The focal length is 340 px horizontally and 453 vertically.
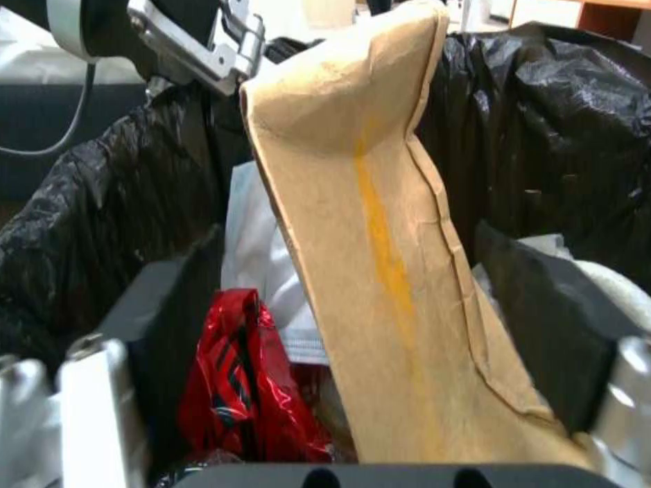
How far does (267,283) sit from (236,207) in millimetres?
36

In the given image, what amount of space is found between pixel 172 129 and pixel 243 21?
5.6cm

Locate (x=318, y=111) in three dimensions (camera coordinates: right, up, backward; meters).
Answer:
(-0.003, 0.035, -0.119)

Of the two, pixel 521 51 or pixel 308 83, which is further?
pixel 521 51

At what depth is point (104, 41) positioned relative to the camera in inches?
6.44

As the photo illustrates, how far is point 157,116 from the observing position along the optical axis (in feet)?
0.580

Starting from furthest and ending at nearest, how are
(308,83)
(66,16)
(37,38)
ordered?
(37,38), (66,16), (308,83)

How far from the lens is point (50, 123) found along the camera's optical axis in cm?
61.1

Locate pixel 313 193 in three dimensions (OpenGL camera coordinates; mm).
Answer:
(-4, 14, -126)

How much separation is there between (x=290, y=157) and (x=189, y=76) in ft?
0.291

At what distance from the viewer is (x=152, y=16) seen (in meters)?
0.140

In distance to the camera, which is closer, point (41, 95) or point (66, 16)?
point (66, 16)

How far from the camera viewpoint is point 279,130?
120 millimetres

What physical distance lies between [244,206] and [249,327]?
0.050m

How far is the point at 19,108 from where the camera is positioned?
59.2 centimetres

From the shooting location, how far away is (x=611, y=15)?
152.8 cm

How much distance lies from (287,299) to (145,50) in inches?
4.78

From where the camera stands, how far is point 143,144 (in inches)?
6.82

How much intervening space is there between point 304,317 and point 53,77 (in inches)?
24.56

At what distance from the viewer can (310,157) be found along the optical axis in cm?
12.6

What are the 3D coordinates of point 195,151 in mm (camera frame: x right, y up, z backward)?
(-71, 38, -185)

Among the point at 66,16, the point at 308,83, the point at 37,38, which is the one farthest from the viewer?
the point at 37,38
